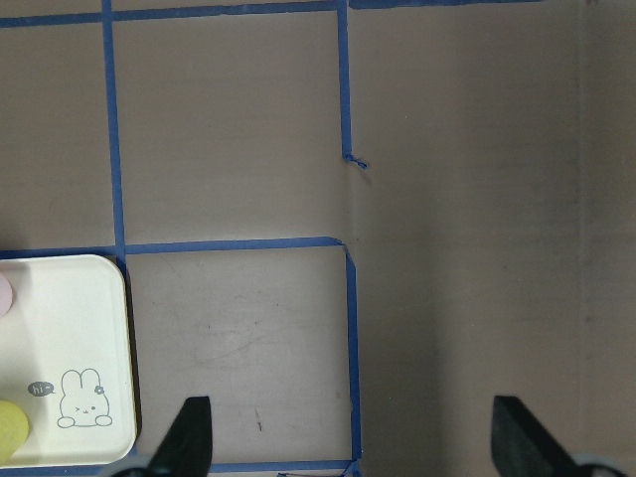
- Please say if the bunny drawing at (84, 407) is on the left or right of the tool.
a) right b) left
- b)
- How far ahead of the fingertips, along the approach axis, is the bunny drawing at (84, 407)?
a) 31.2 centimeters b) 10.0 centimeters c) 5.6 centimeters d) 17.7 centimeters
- a)
